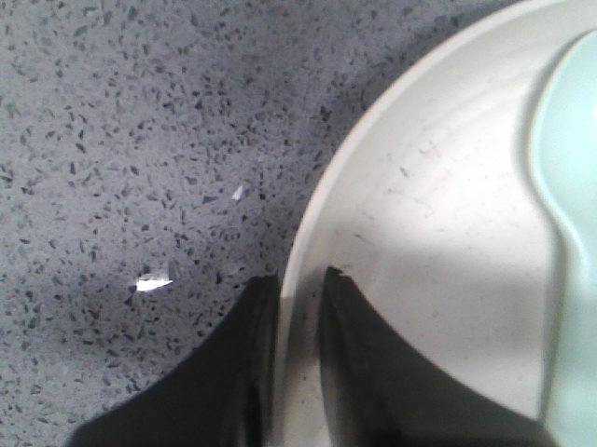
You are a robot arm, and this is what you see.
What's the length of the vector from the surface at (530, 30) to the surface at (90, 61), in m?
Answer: About 0.118 m
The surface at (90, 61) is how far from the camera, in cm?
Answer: About 12.9 cm
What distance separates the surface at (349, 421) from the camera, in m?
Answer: About 0.084 m
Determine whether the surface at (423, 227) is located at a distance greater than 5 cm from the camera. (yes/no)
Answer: Yes
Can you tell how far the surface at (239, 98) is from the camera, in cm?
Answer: About 13.0 cm
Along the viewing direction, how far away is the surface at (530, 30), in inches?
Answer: About 4.7 in
